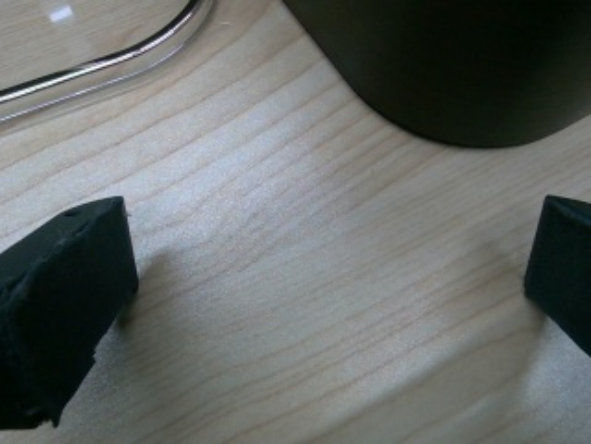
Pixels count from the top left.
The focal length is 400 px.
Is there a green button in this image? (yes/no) no
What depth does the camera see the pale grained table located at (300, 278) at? 103 millimeters
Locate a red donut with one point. I can't see the red donut here.
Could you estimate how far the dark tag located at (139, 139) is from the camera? I can't find the dark tag in this picture.
